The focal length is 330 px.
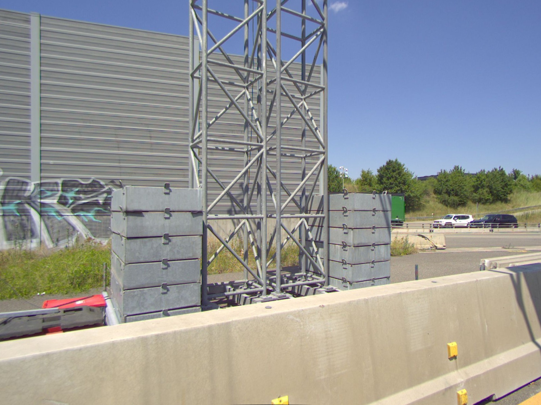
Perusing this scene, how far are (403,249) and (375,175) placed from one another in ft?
191

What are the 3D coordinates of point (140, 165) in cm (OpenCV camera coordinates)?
(-361, -100, 932)

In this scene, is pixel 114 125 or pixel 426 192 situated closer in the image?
pixel 114 125

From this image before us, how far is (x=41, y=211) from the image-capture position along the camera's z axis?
8.67m

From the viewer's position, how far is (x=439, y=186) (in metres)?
68.7

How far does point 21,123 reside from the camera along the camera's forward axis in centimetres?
857

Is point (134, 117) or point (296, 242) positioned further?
point (134, 117)

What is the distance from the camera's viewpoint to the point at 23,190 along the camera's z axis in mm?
8587

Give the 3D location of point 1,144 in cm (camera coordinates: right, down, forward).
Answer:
(-674, -140, 840)

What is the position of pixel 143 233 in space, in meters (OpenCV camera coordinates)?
(-1.22, 0.29, 3.22)

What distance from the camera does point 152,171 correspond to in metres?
9.37

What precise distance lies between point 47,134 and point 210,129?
4.17m

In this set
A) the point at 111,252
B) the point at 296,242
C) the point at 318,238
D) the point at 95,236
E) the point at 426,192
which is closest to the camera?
the point at 111,252

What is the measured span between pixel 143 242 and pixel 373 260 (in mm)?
3186

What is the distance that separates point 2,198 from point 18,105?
7.53ft

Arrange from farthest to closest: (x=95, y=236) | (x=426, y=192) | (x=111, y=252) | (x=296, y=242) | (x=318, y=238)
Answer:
(x=426, y=192)
(x=95, y=236)
(x=296, y=242)
(x=318, y=238)
(x=111, y=252)

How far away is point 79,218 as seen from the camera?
890 centimetres

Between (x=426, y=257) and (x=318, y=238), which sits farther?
(x=426, y=257)

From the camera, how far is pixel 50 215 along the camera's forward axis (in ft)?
28.9

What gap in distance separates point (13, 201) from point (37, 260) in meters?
2.79

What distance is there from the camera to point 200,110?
3919mm

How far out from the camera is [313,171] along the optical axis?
4915 mm

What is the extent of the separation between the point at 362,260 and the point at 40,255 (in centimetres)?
649
